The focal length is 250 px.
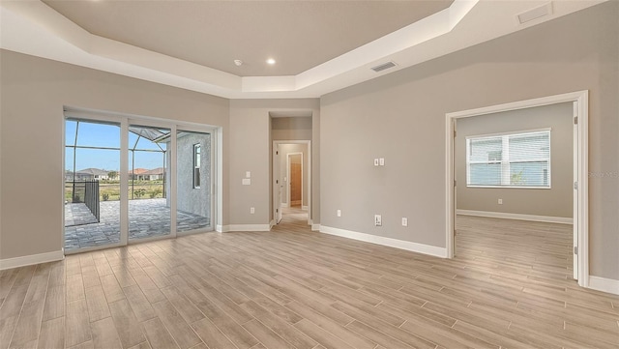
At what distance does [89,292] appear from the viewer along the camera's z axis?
2592mm

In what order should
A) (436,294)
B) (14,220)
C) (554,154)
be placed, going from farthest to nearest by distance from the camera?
(554,154)
(14,220)
(436,294)

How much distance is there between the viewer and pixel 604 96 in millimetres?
2535

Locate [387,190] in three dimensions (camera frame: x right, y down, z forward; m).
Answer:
(1.36, 0.29, 4.31)

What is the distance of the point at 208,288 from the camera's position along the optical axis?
2.68 meters

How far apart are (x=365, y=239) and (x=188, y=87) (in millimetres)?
4482

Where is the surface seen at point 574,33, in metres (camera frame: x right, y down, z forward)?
(2.86, -1.53, 2.67)

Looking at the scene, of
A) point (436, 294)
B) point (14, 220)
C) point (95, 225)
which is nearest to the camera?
point (436, 294)

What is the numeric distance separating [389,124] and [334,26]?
181 cm

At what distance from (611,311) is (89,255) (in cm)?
629

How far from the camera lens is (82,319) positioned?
6.87 feet

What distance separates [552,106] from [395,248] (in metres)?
5.77

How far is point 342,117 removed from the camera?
16.5 feet

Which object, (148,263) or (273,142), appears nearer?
(148,263)

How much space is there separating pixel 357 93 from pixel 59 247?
17.8 feet

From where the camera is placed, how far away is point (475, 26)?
9.53ft

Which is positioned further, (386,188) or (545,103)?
(386,188)

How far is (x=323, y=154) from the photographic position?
541 centimetres

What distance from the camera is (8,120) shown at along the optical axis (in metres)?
3.30

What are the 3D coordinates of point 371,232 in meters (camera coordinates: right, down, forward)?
(1.14, 1.06, 4.52)

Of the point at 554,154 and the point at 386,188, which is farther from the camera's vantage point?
the point at 554,154

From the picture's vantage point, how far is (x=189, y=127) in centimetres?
521

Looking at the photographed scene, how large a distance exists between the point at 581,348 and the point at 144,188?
5.94 metres
